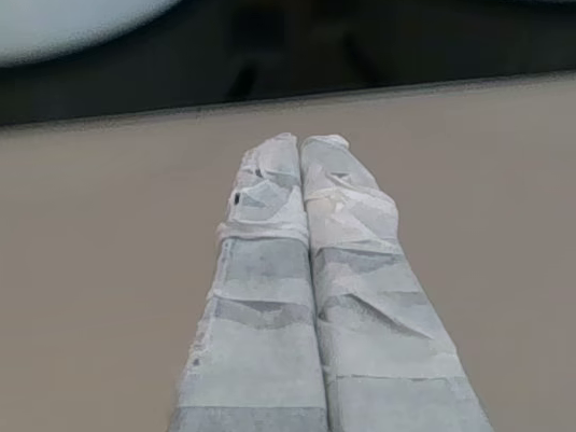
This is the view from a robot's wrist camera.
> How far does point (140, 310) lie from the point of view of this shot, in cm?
That's 31.6 cm.
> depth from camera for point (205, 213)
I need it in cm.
It's 35.7 cm away.
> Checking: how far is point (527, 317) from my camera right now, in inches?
Roughly 12.0 in.
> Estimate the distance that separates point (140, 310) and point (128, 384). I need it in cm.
Just about 3.8 cm.
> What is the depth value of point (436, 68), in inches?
Maybe 17.1 in.
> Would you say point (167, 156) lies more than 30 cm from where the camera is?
Yes
